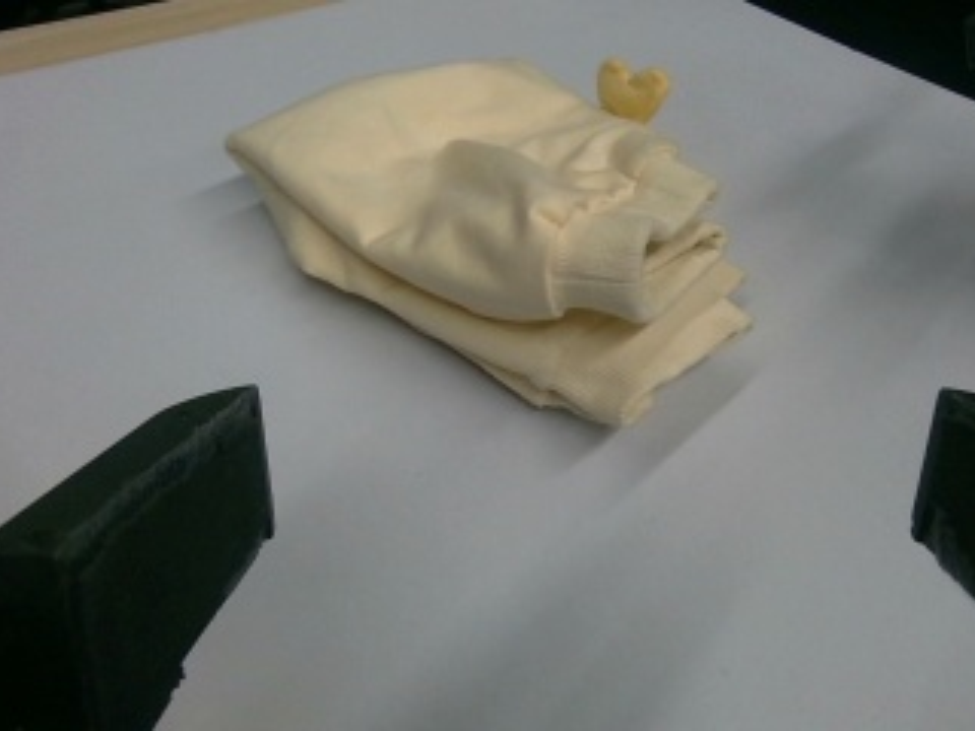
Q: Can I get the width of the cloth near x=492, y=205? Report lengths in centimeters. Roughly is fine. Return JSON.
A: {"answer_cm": 20}
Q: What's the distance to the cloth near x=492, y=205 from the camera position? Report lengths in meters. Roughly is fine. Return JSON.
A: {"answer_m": 0.22}
